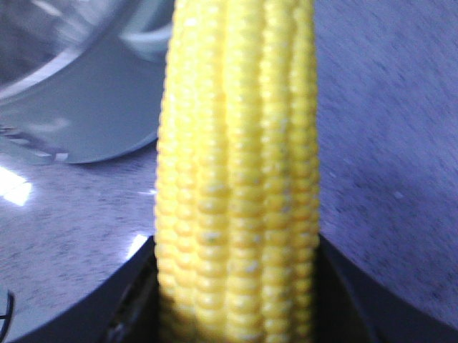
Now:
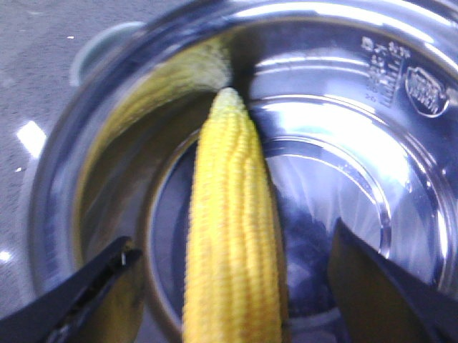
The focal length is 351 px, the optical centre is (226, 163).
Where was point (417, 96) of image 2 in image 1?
out of view
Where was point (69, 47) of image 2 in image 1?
out of view
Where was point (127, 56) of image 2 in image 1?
out of view
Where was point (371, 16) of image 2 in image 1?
out of view
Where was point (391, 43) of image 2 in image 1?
out of view
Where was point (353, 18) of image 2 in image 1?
out of view
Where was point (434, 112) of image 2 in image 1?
out of view
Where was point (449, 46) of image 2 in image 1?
out of view
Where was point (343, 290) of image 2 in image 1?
on the gripper
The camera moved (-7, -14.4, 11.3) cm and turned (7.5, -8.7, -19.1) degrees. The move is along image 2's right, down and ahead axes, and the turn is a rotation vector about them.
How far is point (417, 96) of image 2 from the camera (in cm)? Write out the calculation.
Same point in image 1: out of view, so can't triangulate
Estimated depth ≈ 19.5 cm
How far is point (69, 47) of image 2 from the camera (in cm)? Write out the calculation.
Same point in image 1: out of view, so can't triangulate
Estimated depth ≈ 44.6 cm
